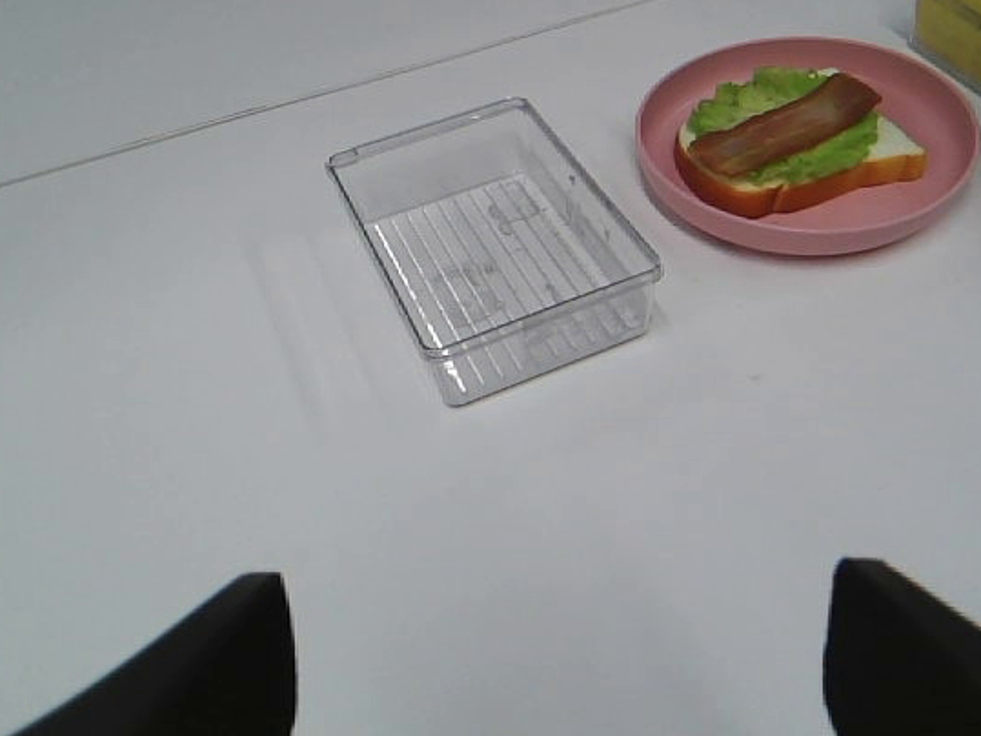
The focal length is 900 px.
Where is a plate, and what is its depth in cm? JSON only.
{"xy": [923, 102], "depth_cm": 59.0}
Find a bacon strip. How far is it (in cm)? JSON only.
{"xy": [788, 130], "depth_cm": 55.9}
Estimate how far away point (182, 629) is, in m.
0.099
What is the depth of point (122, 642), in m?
0.398
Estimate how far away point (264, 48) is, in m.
0.739
